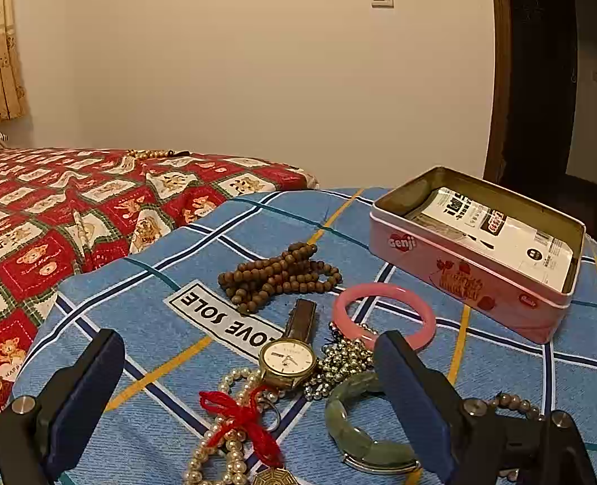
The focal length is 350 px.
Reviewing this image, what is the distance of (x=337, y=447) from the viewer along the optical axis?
0.518 ft

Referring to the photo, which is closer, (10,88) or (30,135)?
(10,88)

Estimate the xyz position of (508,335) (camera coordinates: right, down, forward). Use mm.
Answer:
(165, 70, 224)

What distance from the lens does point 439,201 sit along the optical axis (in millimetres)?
389

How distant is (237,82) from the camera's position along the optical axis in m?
1.399

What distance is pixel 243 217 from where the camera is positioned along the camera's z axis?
1.160 ft

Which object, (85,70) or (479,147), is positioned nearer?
(479,147)

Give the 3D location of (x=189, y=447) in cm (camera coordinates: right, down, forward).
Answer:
(-5.2, 10.6, 14.9)

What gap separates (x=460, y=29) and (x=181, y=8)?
4.010 ft

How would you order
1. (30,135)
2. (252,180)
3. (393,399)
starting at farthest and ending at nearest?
1. (30,135)
2. (252,180)
3. (393,399)

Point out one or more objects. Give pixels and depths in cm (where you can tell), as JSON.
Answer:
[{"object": "wooden bead strand", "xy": [278, 276]}, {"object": "pink tin", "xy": [477, 246]}, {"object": "pearl strand", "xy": [217, 458]}, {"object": "pink bangle", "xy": [383, 313]}, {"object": "blue plaid cloth", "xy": [155, 335], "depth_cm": 20.9}, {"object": "green jade bangle", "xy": [359, 435]}]

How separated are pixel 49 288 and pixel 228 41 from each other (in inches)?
55.21

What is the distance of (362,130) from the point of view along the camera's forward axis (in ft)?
4.359

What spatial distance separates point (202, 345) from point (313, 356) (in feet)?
0.242

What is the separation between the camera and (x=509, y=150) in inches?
88.33

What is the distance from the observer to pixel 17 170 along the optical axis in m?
0.685

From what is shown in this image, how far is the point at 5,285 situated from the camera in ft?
0.822

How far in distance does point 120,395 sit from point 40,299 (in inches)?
6.43
